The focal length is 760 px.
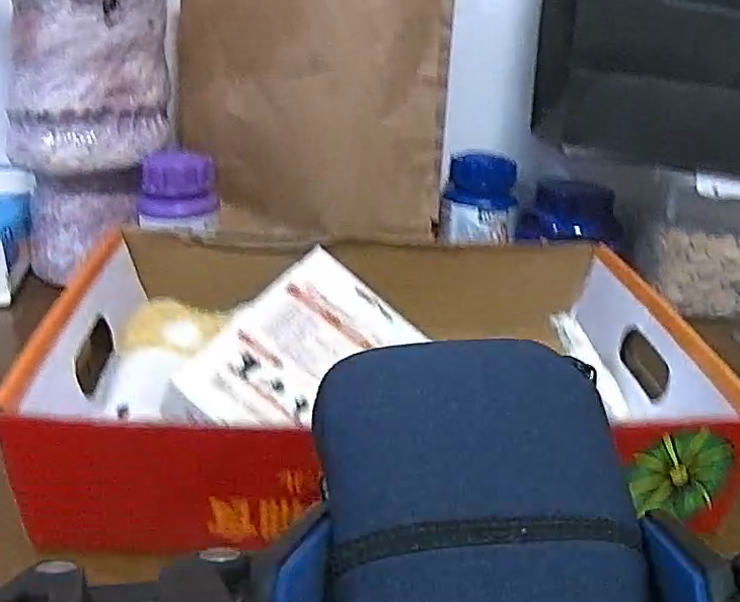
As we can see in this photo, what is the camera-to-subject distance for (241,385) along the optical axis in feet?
1.10

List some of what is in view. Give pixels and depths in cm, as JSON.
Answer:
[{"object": "red cardboard box", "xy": [135, 480], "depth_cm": 29.0}, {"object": "dark blue zippered pouch", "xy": [485, 511], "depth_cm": 13.0}]

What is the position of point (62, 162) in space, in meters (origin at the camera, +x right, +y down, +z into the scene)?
(-0.229, -0.101, 0.519)

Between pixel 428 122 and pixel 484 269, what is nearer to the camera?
pixel 484 269

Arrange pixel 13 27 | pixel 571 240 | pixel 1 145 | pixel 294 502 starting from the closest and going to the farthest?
pixel 294 502
pixel 13 27
pixel 571 240
pixel 1 145

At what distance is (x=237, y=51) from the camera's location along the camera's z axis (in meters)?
0.56

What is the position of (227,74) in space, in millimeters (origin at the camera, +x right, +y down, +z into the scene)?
(-114, -175, 566)

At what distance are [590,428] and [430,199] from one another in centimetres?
45.2

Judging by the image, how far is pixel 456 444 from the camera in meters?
0.14

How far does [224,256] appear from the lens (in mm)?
495

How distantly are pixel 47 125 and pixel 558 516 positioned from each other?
499mm

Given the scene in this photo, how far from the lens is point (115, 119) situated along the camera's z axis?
0.53 metres

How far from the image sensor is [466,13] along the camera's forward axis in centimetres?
60.1

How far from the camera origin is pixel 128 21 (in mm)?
506

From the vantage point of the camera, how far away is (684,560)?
108 millimetres

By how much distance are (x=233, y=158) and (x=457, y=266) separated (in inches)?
8.09

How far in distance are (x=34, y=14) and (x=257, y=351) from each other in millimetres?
326

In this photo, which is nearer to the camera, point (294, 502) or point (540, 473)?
point (540, 473)
